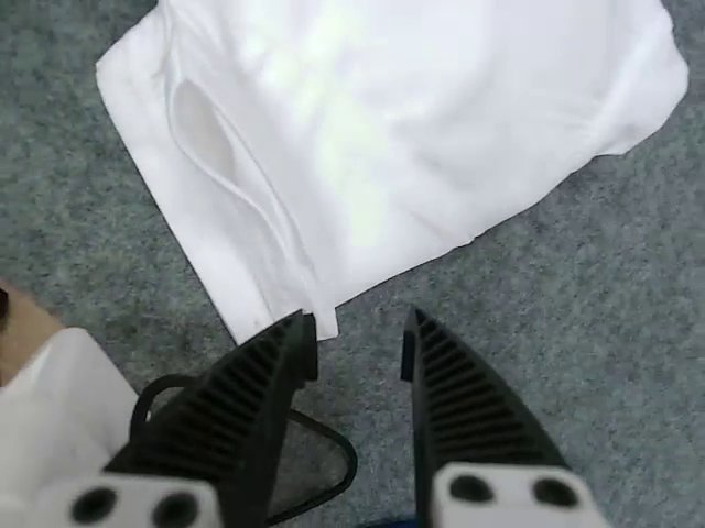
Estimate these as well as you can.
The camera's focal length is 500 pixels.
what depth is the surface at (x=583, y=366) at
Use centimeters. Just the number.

26.1

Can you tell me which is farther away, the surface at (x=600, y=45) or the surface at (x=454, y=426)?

surface at (x=600, y=45)

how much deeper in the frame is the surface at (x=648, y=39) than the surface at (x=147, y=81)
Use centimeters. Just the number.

5.7

